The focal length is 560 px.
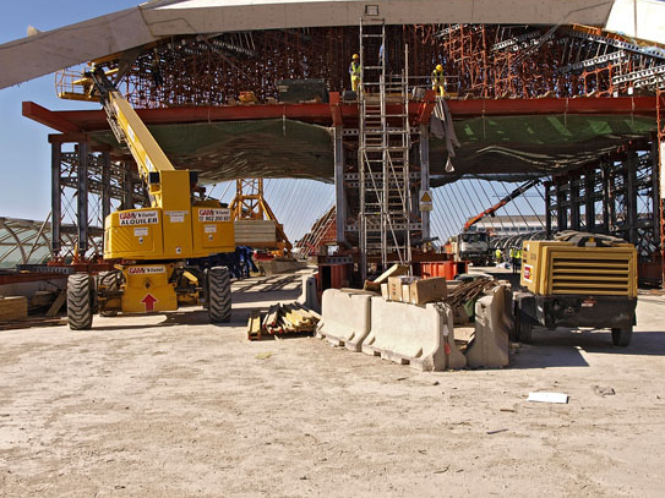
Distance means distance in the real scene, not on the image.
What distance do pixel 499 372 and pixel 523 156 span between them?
22.1 metres

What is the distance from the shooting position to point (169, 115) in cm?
2364

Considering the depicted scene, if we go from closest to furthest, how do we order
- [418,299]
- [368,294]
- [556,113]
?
[418,299], [368,294], [556,113]

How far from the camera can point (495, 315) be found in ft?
28.7

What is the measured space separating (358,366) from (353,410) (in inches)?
96.3

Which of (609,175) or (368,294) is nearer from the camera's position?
(368,294)

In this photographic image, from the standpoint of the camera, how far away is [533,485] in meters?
4.35

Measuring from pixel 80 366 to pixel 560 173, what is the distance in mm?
31952

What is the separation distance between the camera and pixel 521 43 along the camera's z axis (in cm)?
3007

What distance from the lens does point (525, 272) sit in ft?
32.8

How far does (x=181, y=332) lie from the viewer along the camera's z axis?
1323cm

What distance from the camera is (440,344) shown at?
8.32m

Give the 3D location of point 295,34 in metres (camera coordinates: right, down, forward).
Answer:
(-2.17, -12.73, 32.77)

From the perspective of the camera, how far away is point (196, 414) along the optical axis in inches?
255

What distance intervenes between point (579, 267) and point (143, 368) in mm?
7277

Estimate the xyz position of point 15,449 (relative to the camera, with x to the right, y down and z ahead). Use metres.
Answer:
(-2.97, 1.88, 5.35)

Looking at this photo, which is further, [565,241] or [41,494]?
[565,241]

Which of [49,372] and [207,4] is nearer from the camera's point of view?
[49,372]

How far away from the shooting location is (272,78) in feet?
114

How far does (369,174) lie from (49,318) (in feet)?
38.2

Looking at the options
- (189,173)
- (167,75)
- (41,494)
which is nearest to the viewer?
(41,494)

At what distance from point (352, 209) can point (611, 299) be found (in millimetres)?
15966

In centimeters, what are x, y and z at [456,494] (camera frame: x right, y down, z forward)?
(93, 185, 422)
